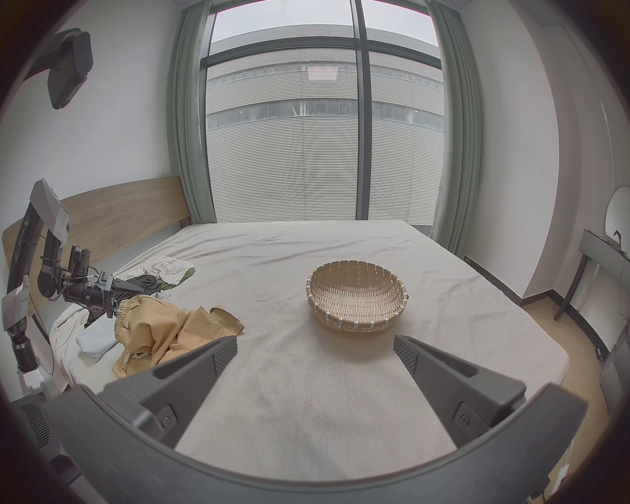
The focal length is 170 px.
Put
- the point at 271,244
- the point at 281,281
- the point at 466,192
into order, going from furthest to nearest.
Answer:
the point at 466,192, the point at 271,244, the point at 281,281

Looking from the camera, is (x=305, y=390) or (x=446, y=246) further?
(x=446, y=246)

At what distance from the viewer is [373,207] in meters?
1.380

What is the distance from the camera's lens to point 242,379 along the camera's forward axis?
0.279 m

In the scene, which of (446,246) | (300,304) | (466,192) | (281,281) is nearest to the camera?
(300,304)

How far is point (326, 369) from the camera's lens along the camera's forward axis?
0.988 feet

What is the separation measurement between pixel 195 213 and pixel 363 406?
5.774ft

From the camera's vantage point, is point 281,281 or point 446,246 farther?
point 446,246

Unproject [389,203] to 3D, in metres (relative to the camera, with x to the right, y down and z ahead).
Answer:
(0.637, -0.417, 1.359)

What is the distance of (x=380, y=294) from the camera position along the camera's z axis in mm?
504

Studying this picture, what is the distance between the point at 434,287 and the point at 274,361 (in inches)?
22.05

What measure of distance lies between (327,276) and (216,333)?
35.5cm

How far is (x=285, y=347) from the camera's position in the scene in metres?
0.353

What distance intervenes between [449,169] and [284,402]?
1729mm

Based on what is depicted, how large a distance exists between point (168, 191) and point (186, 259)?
0.864 meters

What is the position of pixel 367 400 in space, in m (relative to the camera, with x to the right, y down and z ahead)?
(0.094, 0.264, 0.237)

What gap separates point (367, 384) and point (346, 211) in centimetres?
138.9

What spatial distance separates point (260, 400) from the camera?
24.3cm

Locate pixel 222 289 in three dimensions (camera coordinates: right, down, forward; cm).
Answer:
(-32.6, 13.1, 55.4)

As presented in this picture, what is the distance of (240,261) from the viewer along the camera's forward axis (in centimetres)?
74.0

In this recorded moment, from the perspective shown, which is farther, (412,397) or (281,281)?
(281,281)

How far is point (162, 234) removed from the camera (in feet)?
3.683

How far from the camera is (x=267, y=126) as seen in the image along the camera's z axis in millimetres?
1196
